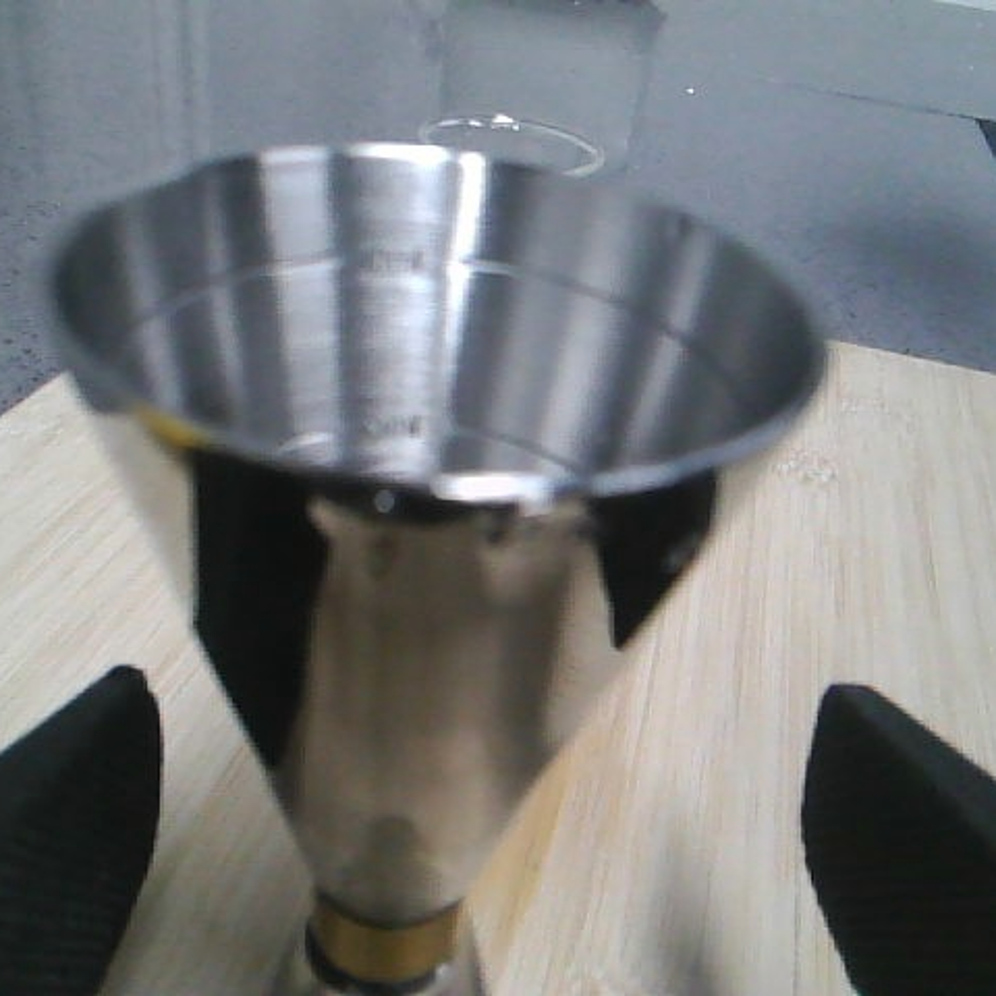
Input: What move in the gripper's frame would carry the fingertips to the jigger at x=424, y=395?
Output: left: 0.7 cm, then up: 3.7 cm, then forward: 1.5 cm
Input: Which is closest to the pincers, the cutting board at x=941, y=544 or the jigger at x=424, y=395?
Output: jigger
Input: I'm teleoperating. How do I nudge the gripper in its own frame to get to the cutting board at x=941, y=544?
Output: right: 11.0 cm, then down: 3.5 cm, then forward: 12.6 cm
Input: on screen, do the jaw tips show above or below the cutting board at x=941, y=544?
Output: below
